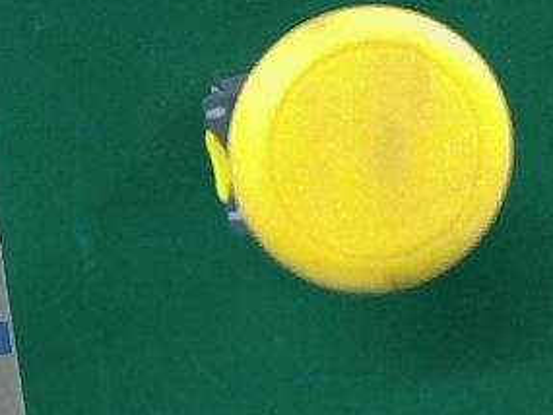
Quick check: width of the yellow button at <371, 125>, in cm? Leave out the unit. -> 4
